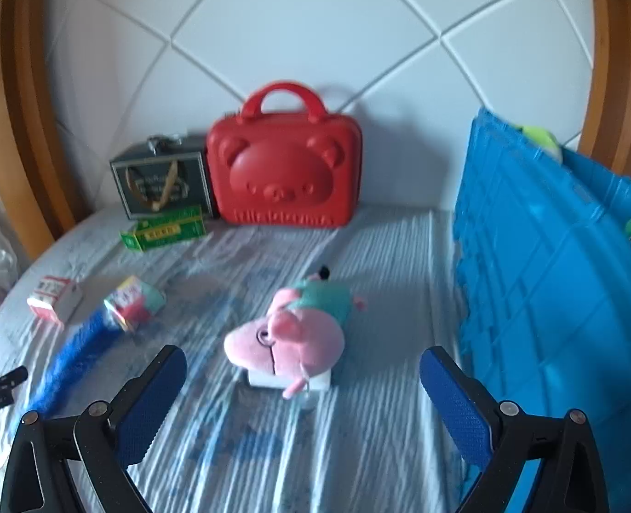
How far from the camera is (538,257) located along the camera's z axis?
0.567ft

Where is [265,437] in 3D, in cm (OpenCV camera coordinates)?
(-5.6, 21.0, 27.8)

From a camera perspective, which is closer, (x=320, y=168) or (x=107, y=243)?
(x=320, y=168)

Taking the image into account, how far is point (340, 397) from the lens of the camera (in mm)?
321

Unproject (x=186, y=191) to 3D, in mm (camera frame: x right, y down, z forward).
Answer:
(-281, -144, 567)

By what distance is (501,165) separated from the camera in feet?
0.862

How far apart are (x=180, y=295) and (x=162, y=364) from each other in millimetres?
407

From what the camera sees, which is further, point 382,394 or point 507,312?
point 382,394

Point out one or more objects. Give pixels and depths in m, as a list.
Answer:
- pink plush pig (290, 342): 0.254 m

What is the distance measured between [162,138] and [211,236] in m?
0.253

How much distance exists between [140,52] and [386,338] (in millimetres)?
793

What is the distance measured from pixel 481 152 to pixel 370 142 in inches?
11.82

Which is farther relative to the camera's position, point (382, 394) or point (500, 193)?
point (382, 394)

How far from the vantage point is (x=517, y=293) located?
201mm

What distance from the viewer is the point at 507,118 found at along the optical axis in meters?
0.504

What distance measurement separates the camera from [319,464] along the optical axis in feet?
0.835

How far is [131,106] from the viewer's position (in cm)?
53.4

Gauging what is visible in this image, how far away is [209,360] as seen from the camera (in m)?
0.355
